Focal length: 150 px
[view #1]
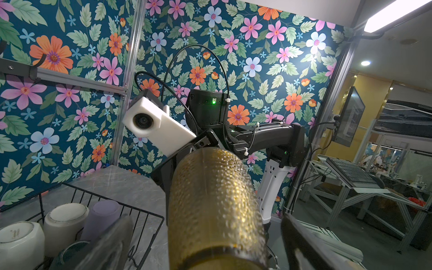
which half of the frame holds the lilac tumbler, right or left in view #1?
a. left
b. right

a

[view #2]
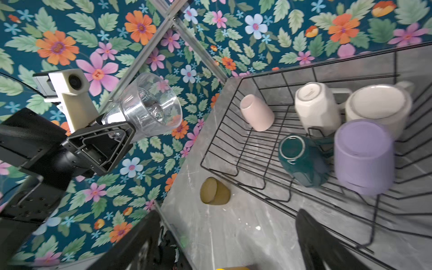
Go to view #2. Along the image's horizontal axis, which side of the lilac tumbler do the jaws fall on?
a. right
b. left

b

